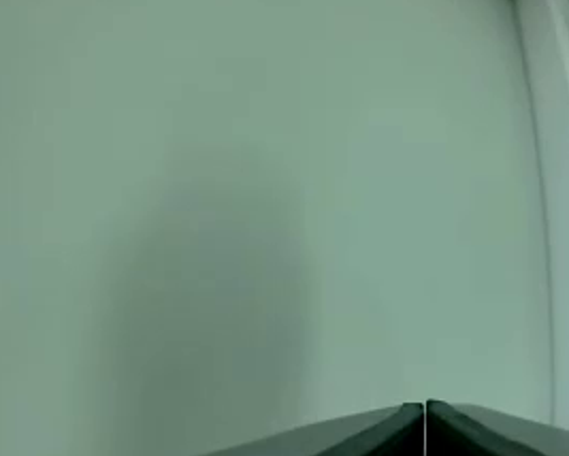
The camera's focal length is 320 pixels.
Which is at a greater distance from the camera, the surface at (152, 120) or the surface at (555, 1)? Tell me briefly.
the surface at (555, 1)
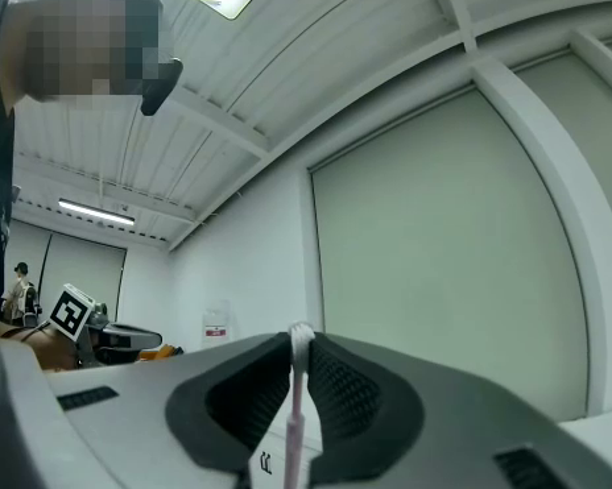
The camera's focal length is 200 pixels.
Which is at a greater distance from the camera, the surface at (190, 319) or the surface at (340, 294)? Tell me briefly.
the surface at (190, 319)
